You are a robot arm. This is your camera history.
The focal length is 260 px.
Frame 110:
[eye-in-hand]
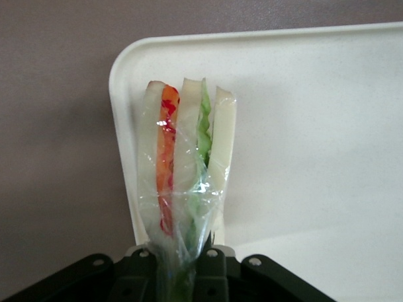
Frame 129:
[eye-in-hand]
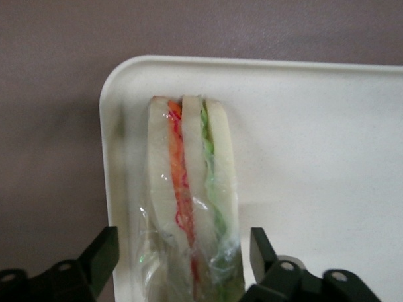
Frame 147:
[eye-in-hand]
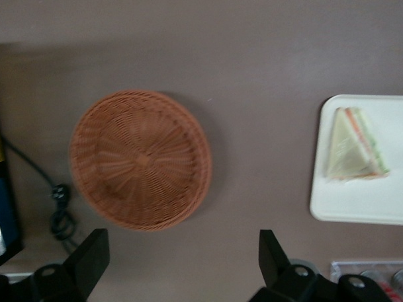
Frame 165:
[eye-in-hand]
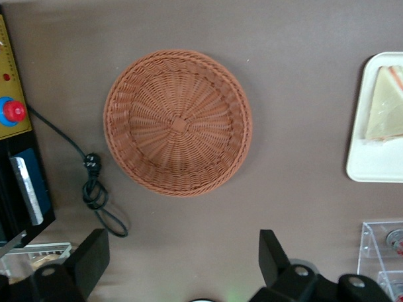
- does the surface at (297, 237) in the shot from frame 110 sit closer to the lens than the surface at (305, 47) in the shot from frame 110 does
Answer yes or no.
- no
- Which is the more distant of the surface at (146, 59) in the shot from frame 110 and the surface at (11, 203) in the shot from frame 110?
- the surface at (11, 203) in the shot from frame 110
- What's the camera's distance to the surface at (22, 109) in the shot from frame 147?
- 575 mm
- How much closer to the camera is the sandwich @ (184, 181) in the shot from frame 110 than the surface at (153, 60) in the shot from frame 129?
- 32 mm
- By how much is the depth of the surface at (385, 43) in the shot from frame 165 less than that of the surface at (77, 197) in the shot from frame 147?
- 129 mm
